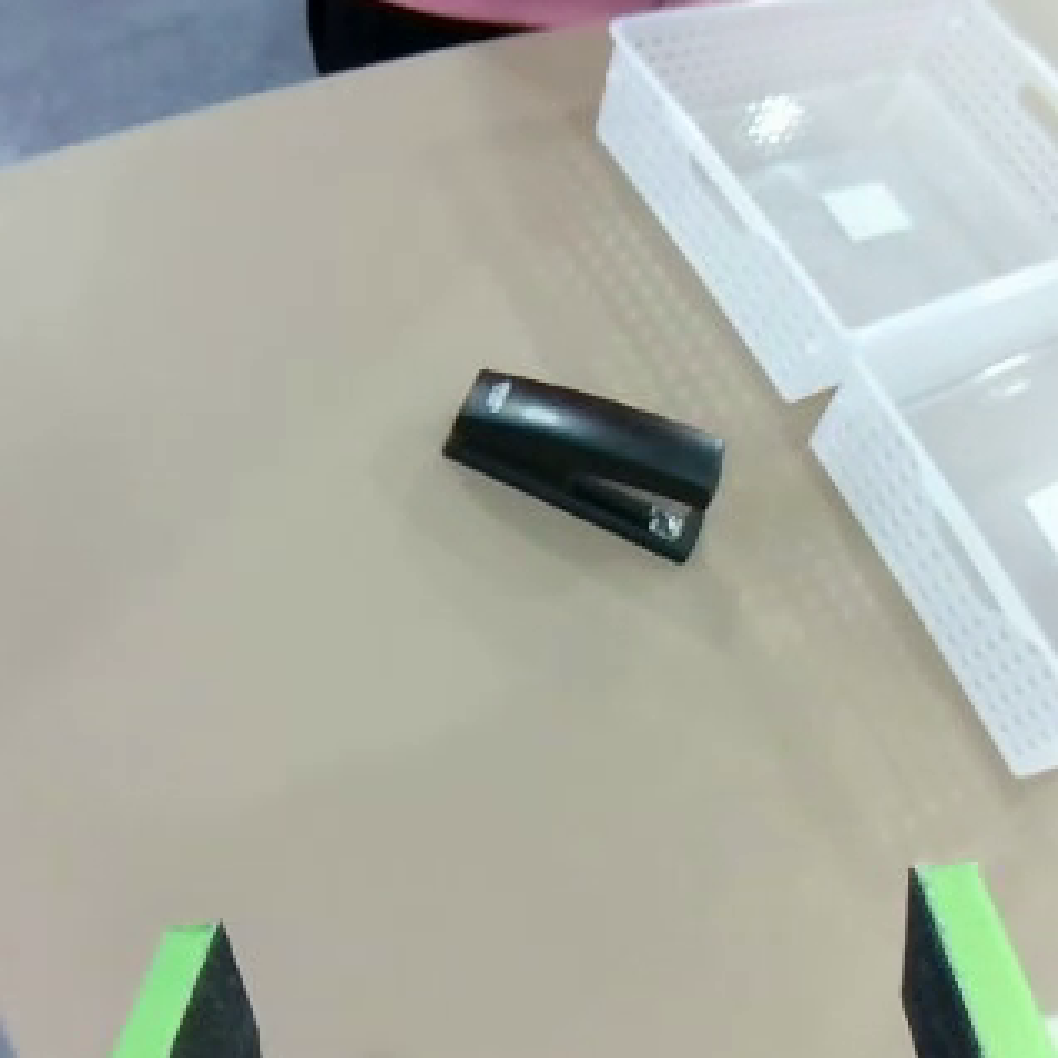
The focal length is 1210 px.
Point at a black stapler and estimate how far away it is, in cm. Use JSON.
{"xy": [613, 464], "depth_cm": 49.5}
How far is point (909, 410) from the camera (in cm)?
59.2
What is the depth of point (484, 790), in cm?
47.7
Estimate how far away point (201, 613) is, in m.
0.486
